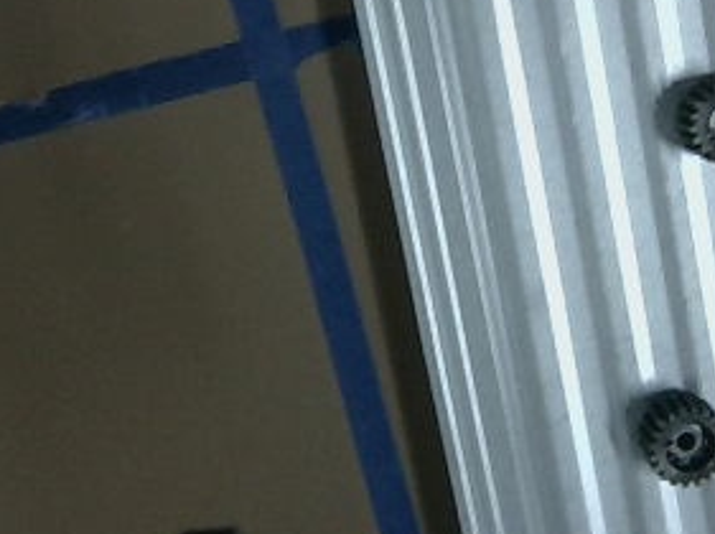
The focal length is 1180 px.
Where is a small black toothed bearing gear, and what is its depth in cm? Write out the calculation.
Position in the image: (683, 431)
Opposite edges: (660, 392), (704, 479)
Span in pixels = √((704 − 660)² + (479 − 392)²) = 97 px
Physical span ≈ 2.4 cm
Depth = focal length × physical span ÷ span in pixels = 1180 × 2.4 ÷ 97 = 29.2 cm
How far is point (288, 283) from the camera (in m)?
0.291
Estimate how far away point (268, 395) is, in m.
0.294
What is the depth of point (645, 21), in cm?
29.2
